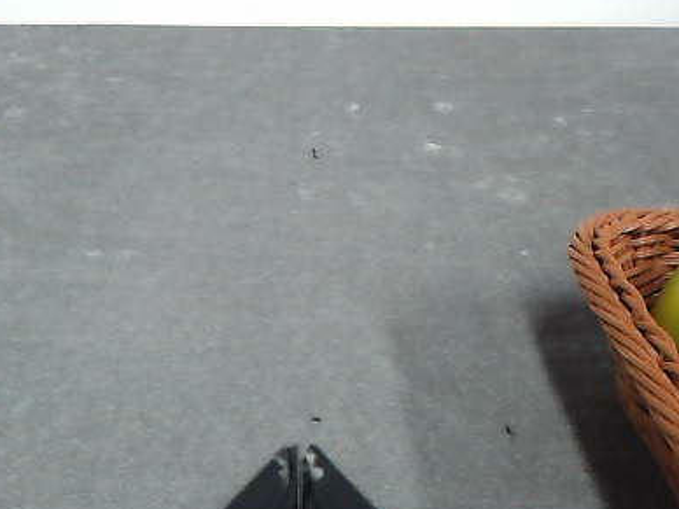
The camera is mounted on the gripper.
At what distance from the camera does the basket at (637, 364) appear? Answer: approx. 23.9cm
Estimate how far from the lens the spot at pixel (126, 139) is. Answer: approx. 52.4cm
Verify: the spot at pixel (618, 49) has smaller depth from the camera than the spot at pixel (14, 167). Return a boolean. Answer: false
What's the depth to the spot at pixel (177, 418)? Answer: approx. 29.8cm
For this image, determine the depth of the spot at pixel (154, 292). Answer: approx. 37.1cm
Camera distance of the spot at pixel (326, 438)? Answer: approx. 29.3cm
